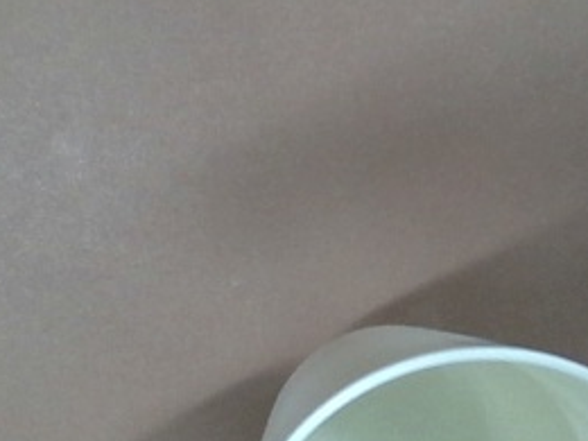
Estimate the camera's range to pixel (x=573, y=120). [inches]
I'd say 9.3 in.

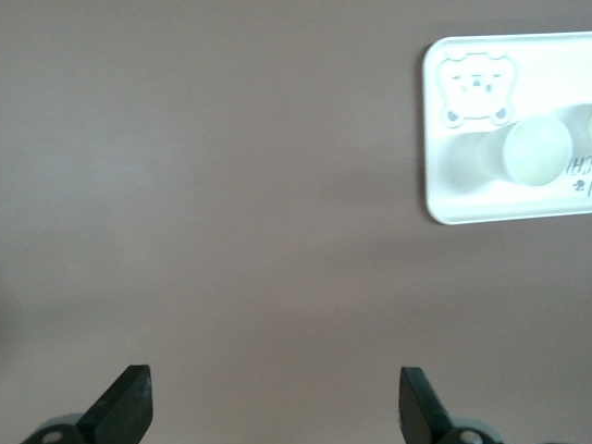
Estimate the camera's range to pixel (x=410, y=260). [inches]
I'd say 21.0 in.

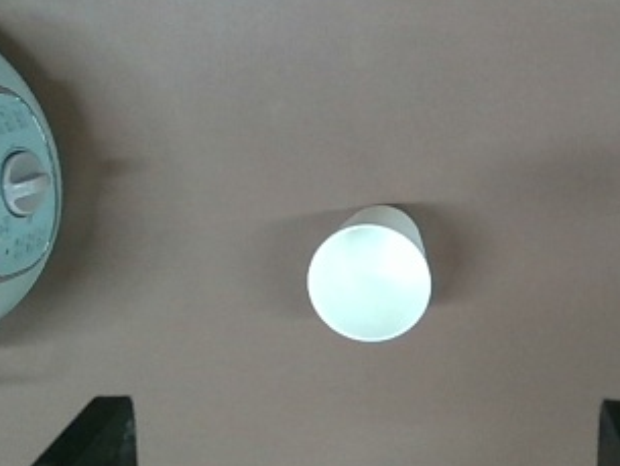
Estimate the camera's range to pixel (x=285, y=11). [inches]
I'd say 21.1 in.

